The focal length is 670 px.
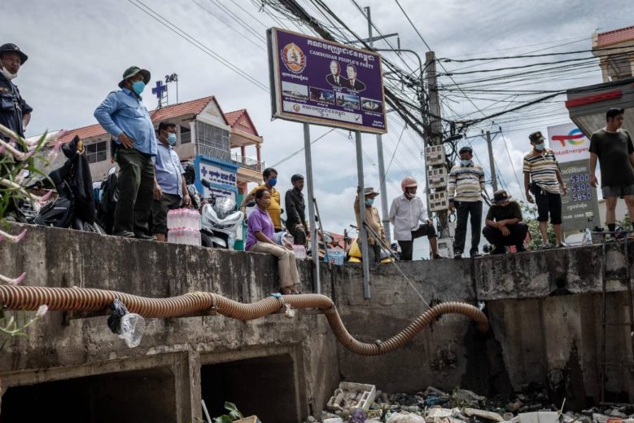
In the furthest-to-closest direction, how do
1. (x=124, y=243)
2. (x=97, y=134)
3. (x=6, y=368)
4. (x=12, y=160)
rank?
(x=97, y=134), (x=124, y=243), (x=6, y=368), (x=12, y=160)

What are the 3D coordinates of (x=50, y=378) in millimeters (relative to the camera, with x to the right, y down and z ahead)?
(-1999, 1253, 4996)

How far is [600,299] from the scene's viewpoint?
353 inches

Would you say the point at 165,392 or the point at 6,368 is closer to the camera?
the point at 6,368

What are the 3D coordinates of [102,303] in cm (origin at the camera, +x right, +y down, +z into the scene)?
(-148, 63, 458)

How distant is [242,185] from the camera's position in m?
35.1

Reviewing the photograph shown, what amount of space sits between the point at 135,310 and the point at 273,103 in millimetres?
3942

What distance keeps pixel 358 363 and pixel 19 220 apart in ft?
17.9

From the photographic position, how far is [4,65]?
5.34 meters

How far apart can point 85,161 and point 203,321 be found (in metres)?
1.90

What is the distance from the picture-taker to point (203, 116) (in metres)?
31.1

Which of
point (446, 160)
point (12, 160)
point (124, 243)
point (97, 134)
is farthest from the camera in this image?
point (97, 134)

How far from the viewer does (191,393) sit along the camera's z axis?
635 cm

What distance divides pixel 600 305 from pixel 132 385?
6.10 m

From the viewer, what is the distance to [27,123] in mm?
5667

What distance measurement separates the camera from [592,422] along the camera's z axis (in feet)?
26.3

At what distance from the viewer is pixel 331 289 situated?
9.04 metres

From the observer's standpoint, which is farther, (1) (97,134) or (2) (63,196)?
(1) (97,134)

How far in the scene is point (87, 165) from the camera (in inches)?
239

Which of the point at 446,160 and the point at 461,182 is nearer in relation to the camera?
the point at 461,182

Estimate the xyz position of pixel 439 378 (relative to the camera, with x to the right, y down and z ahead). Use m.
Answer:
(1.72, 2.34, 9.41)

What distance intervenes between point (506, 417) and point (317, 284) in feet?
9.27

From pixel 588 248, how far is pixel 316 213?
360 cm
